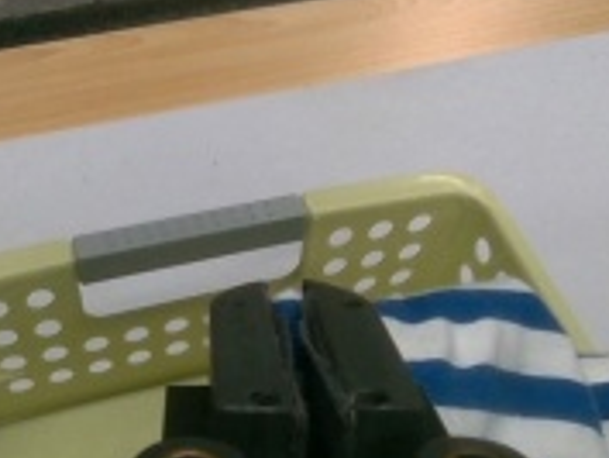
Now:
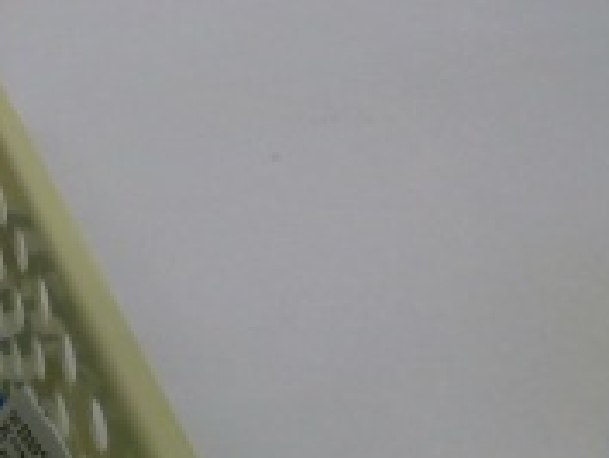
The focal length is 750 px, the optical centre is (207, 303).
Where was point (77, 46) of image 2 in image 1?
[509, 171]
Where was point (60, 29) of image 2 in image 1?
[486, 145]
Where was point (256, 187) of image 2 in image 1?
out of view
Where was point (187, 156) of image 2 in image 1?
out of view
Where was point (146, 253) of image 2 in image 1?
out of view
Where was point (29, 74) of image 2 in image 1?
hidden
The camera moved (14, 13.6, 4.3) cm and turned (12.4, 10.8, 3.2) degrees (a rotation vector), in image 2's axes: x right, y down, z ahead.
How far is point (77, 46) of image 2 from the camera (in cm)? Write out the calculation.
In image 1: (509, 171)
Lens distortion: small
Without the rotation = (509, 171) rotated by (-12.4, -10.8, -3.2) degrees = (348, 326)
Shift in y = 326 - 46 = 280 px
Pixels from centre = 326 - 303 = 23 px
Depth = (focal length * move down - pixels from centre * move ahead) / shift = (750 * 13.6 - 23 * 4.3) / 280 = (10200 - 98.9) / 280 = 10101.1 / 280 = 36.1 cm
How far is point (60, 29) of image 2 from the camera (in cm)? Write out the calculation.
In image 1: (486, 145)
Lens distortion: small
Without the rotation = (486, 145) rotated by (-12.4, -10.8, -3.2) degrees = (325, 303)
Shift in y = 303 - 29 = 274 px
Pixels from centre = 303 - 303 = 0 px
Depth = (focal length * move down - pixels from centre * move ahead) / shift = (750 * 13.6 - 0 * 4.3) / 274 = (10200 - 0) / 274 = 10200 / 274 = 37.2 cm
